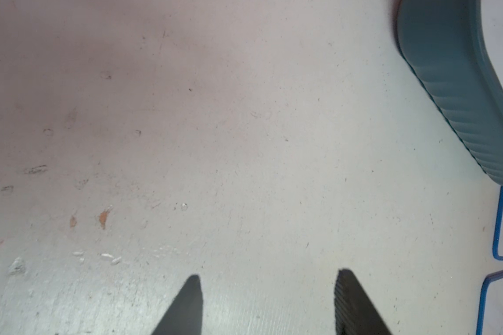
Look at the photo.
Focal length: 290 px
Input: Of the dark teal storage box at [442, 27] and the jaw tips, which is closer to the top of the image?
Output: the dark teal storage box at [442, 27]
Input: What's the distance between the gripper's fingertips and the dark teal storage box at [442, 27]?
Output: around 22.3 centimetres
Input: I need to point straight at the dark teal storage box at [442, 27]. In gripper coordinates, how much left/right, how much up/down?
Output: right: 13.9 centimetres / up: 5.1 centimetres
